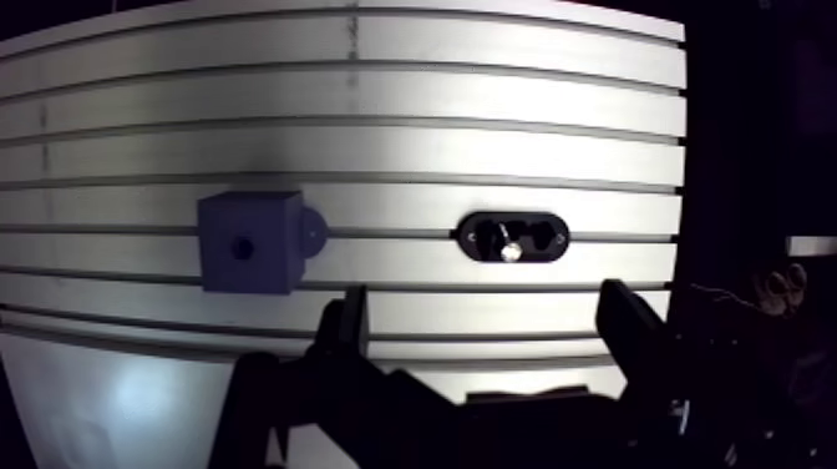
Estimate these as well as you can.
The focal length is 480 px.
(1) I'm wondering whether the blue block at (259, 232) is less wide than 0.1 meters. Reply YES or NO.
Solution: YES
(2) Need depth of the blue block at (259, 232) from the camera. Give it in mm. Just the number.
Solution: 356
